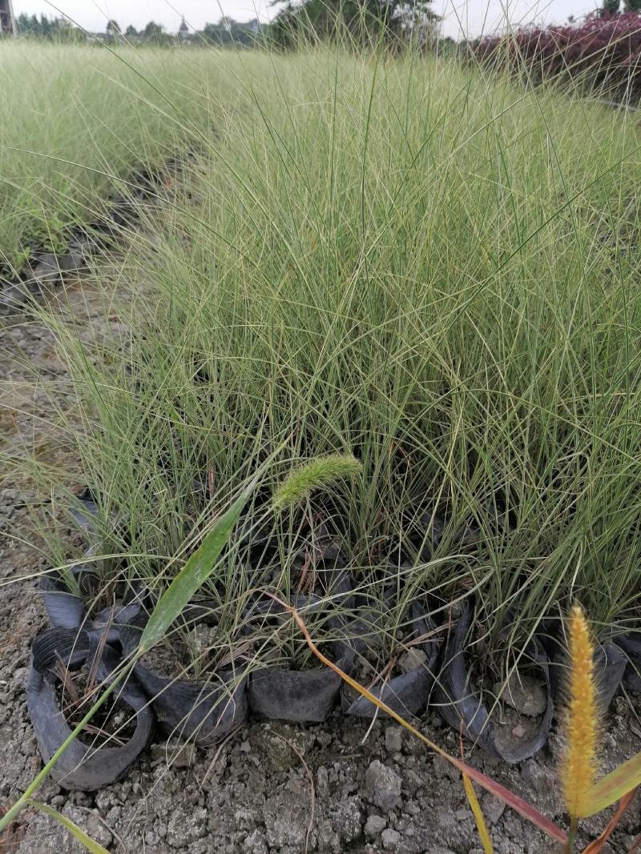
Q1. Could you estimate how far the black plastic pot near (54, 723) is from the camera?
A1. It's 72.5cm away.

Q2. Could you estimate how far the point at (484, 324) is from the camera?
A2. It's 91.6cm away.

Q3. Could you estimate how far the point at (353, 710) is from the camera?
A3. It's 76.0cm away.

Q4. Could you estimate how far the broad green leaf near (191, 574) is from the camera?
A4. It's 48.7cm away.

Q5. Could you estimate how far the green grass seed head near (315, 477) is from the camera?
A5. It's 57.2cm away.

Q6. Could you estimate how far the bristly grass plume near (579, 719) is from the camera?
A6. It's 40.1cm away.

